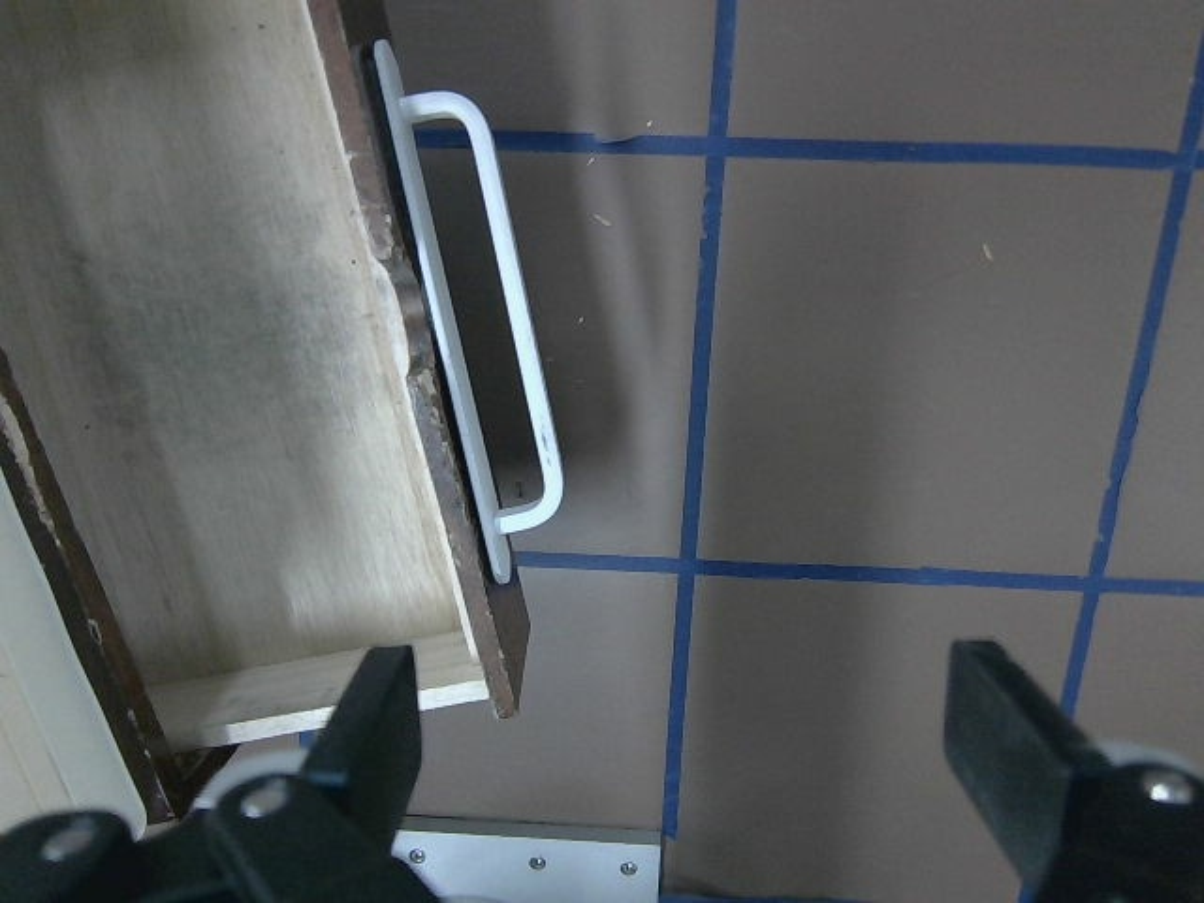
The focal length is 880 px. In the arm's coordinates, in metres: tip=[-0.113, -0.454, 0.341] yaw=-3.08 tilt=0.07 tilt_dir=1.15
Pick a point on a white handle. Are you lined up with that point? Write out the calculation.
White handle: pixel (441, 104)
Where the gripper would land: (671, 354)
Offset right in the picture ≈ -0.081 m
Offset up in the picture ≈ 0.116 m
Picture right, in the arm's axes = (cos(yaw), sin(yaw)) = (cos(-3.08), sin(-3.08)) = (-0.998, -0.062)
Picture up, in the arm's axes = (-sin(yaw), cos(yaw)) = (0.062, -0.998)
Move = offset right × picture right + offset up × picture up = -0.081 × (-0.998, -0.062) + 0.116 × (0.062, -0.998) = (0.088, -0.111) m
New position = tip + move = (-0.113, -0.454) + (0.088, -0.111) = (-0.025, -0.565) m
Length of the move = √(0.088² + (-0.111)²) = 0.142 m
Lined up (within 0.02 m)? 0.142 ≥ 0.02, so no
